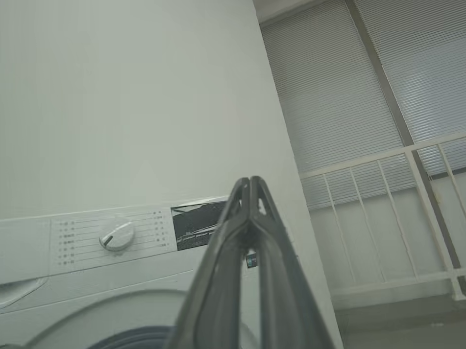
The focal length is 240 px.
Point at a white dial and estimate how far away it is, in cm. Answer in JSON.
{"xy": [117, 230], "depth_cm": 40.7}
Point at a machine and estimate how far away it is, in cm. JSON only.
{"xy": [65, 283], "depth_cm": 35.8}
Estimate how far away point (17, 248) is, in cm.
34.9
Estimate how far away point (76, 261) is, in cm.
37.4
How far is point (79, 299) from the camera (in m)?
0.359
